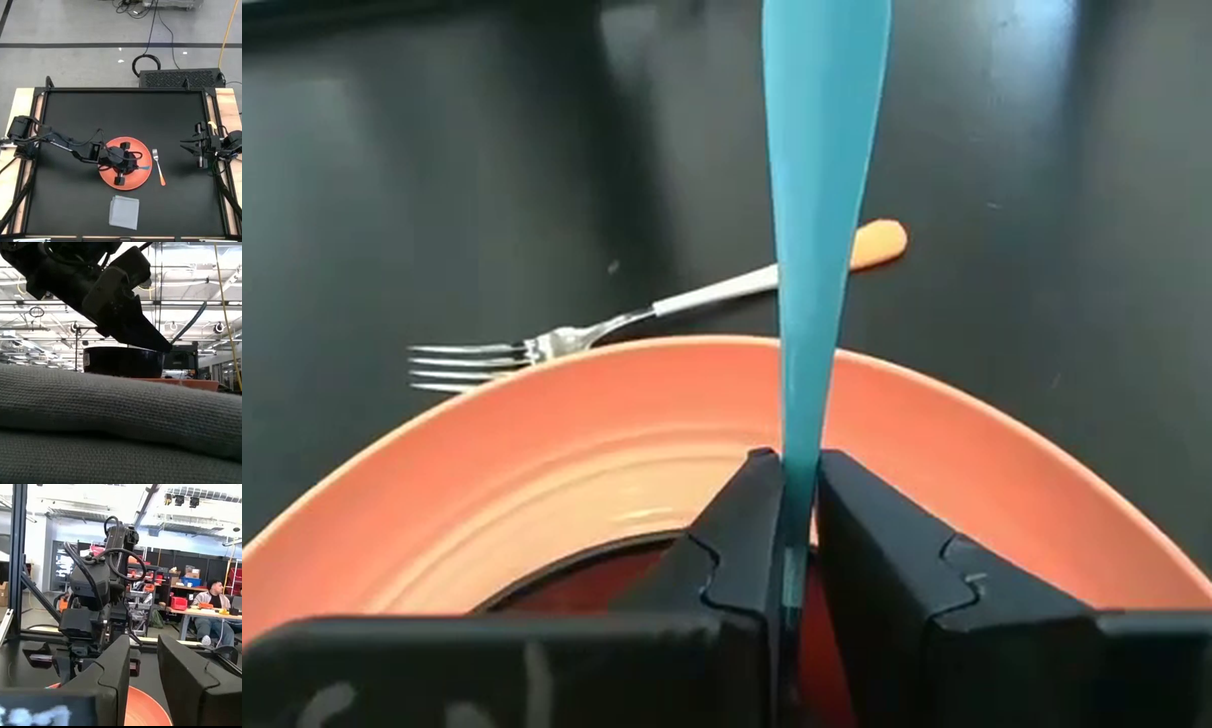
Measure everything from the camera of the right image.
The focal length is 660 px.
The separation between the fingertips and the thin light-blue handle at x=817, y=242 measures 46 mm.
